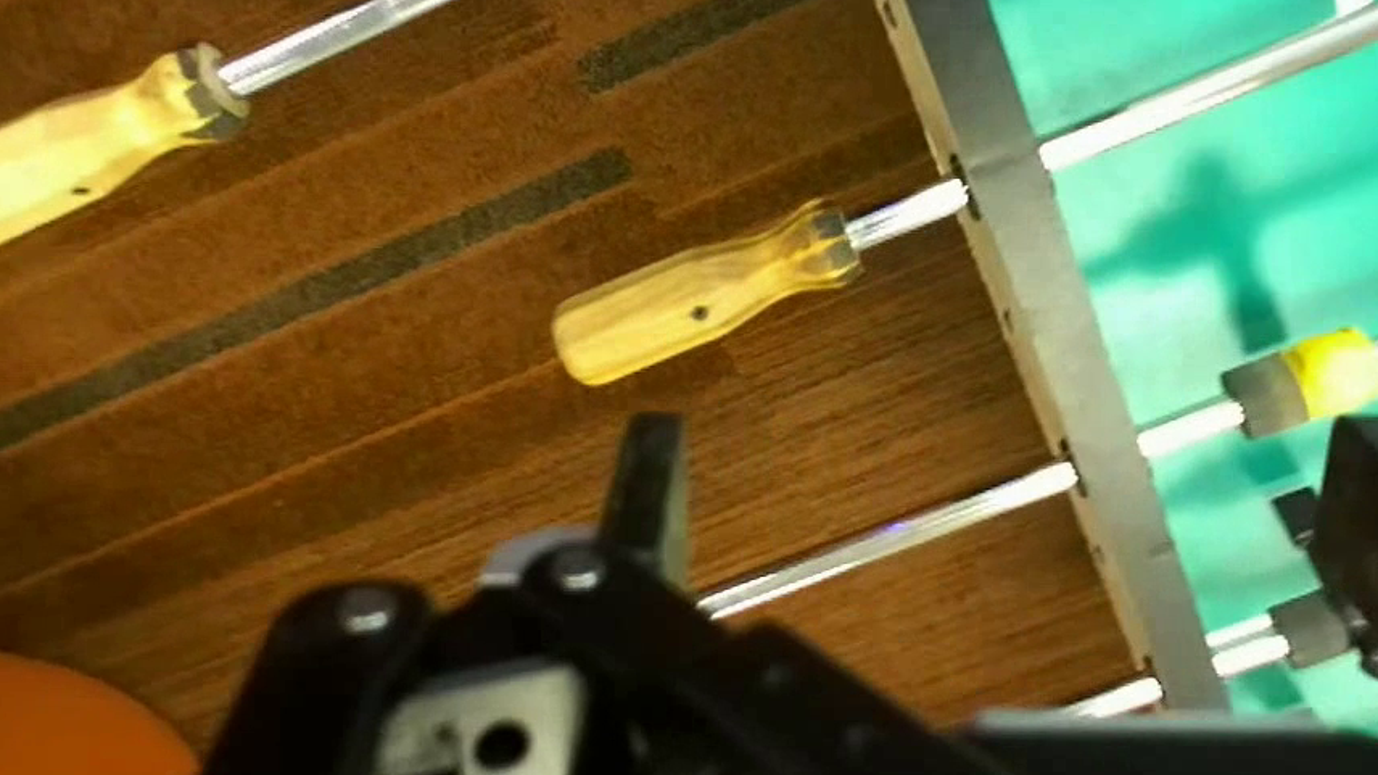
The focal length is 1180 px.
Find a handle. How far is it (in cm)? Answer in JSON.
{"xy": [36, 169], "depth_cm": 40.6}
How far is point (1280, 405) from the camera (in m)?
0.543
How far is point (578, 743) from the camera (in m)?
0.117
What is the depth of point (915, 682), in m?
1.704
